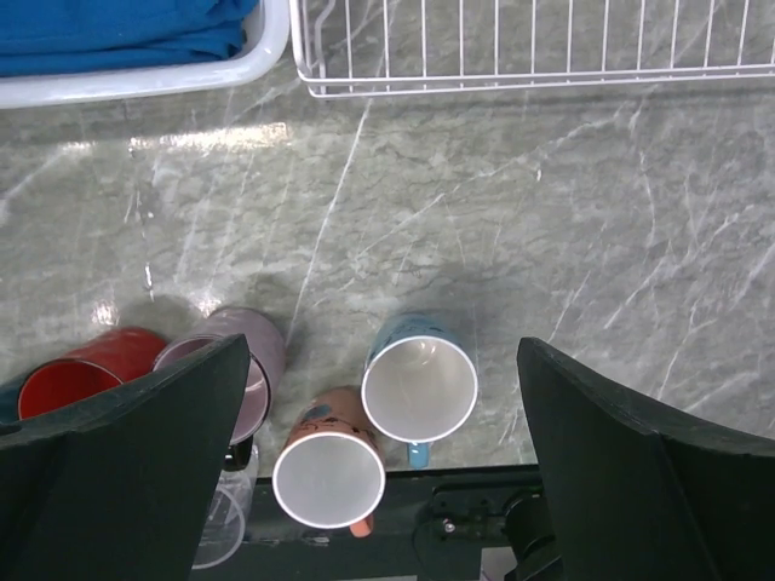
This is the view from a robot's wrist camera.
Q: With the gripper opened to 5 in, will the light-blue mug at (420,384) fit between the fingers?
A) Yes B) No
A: A)
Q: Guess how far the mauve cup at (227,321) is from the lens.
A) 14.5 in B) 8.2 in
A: A)
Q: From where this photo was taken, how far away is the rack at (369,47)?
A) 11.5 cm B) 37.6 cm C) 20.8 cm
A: B)
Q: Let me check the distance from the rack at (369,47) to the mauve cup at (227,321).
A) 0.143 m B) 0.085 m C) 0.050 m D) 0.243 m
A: D)
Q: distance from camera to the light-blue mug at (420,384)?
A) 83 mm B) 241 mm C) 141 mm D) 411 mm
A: D)
